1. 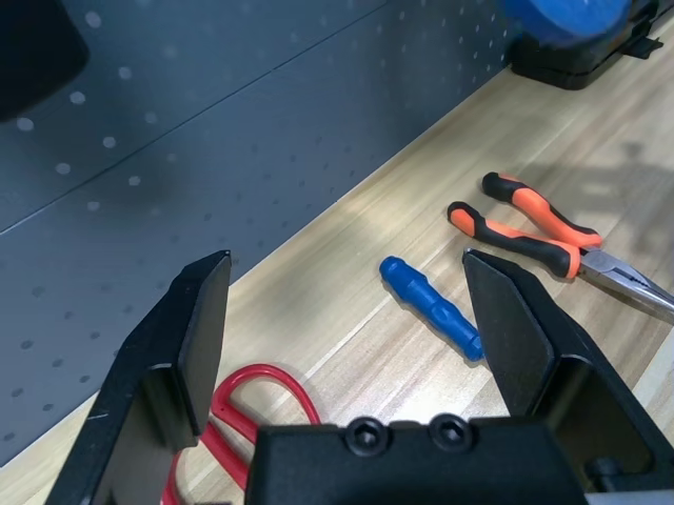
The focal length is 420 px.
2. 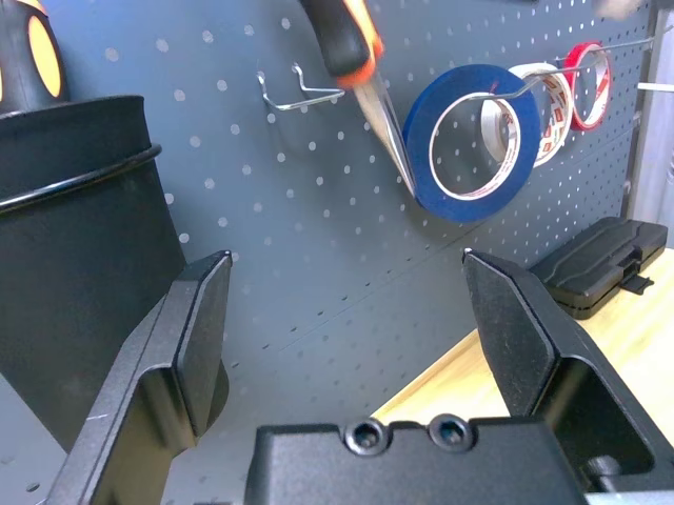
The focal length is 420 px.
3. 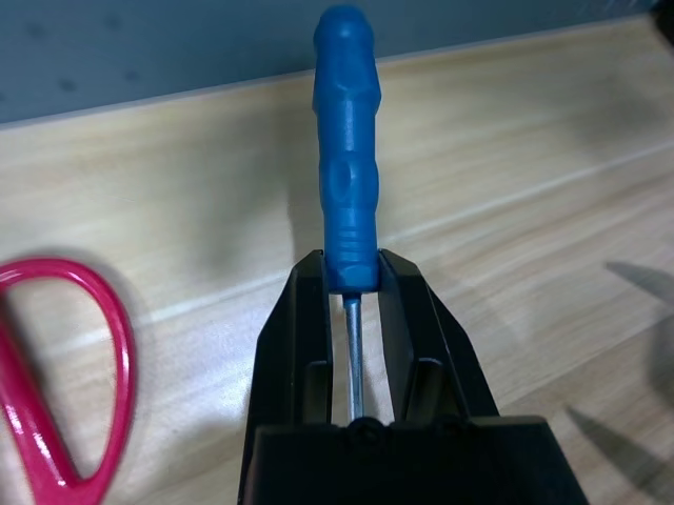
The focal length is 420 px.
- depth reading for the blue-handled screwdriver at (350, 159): 12.2 cm
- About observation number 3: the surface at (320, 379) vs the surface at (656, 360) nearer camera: the surface at (320, 379)
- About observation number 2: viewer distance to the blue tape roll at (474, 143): 38.6 cm
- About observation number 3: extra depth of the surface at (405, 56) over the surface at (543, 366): 6.5 cm
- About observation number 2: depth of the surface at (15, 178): 10.8 cm
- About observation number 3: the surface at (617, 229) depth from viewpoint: 22.0 cm
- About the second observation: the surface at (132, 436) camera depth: 7.1 cm
